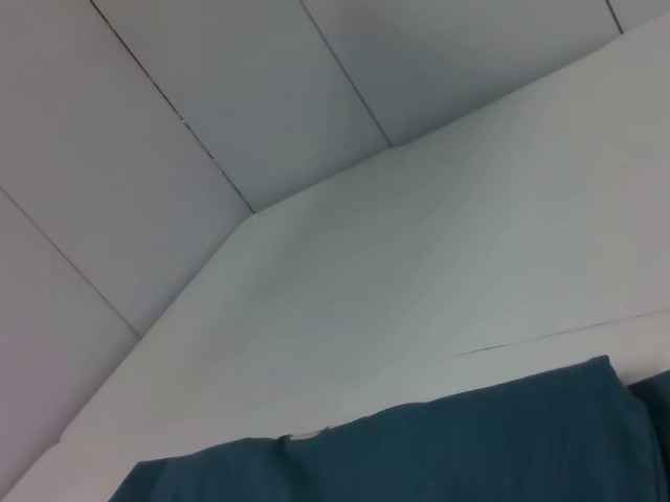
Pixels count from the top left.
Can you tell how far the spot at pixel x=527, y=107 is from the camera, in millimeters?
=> 866 millimeters
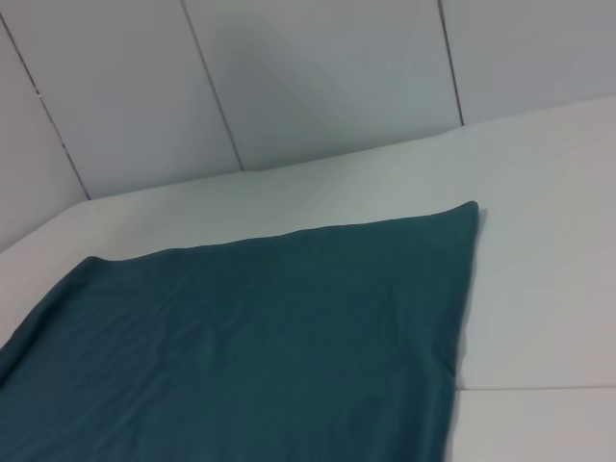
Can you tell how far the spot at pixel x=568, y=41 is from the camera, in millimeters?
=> 802 millimeters
